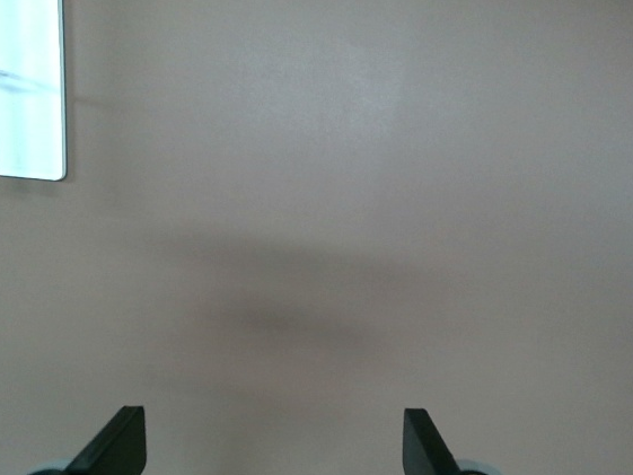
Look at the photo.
**Question:** If you stretched a string from the point at [506, 319] straight to the point at [134, 152], how long would it be?
**Answer:** It's about 50.3 cm.

**Question:** What's the z-distance of the point at [506, 319] from the camera?
**Answer:** I'd say 55.5 cm.

**Question:** What's the camera's distance to the point at [396, 86]?
**Answer:** Maybe 50.4 cm.

